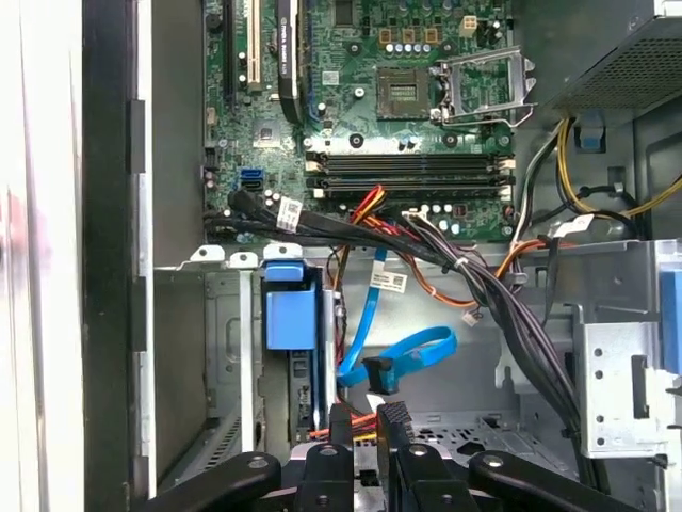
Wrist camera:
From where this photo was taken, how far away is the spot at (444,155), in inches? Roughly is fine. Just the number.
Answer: 13
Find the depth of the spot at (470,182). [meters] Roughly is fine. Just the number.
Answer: 0.33
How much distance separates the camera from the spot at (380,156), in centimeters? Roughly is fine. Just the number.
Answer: 33
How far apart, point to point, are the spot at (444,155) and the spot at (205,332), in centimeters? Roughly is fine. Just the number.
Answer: 24
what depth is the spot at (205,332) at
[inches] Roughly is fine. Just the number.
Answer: 14
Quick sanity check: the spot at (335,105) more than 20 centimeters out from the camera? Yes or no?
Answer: Yes
